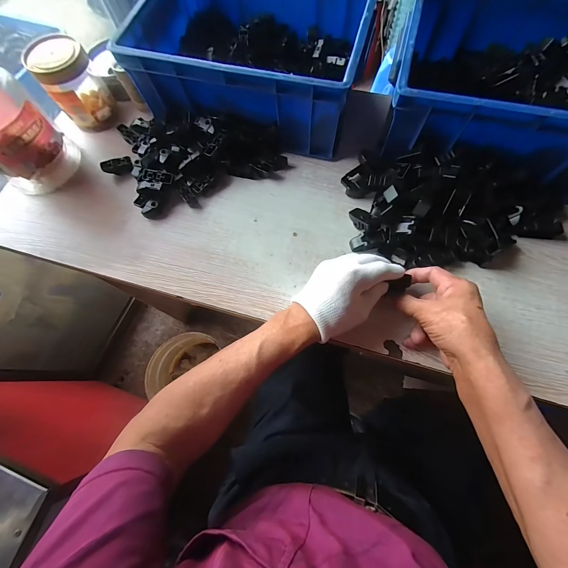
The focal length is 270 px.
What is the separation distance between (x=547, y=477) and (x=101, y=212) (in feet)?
2.091

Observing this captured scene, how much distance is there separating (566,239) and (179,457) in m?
0.579

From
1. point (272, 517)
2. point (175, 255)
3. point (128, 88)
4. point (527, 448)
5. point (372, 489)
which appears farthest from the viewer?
point (128, 88)

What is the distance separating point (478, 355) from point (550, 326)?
0.179 meters

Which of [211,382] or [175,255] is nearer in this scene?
[211,382]

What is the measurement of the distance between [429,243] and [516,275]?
13.6cm

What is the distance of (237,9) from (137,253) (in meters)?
0.477

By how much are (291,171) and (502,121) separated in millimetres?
280

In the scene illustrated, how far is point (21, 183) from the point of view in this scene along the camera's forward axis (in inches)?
17.53

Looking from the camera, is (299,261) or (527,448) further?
(299,261)

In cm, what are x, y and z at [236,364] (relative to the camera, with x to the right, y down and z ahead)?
(-5.4, 9.1, 30.8)

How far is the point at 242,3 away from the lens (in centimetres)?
48.0

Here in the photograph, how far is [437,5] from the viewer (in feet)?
1.413

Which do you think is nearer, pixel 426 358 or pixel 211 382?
pixel 211 382

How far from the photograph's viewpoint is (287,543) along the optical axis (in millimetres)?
244

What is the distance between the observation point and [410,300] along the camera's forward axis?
32.3 centimetres

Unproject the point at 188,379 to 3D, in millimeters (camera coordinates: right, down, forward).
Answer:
(-109, 108, 308)

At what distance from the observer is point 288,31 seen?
19.27 inches

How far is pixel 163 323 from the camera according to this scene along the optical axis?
1185mm

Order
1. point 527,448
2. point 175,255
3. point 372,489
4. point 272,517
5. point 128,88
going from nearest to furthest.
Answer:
point 527,448
point 272,517
point 372,489
point 175,255
point 128,88

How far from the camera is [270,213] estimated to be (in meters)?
0.427

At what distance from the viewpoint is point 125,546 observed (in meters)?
0.207

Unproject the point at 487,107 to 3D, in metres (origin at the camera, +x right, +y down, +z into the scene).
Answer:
(0.239, -0.207, 0.318)
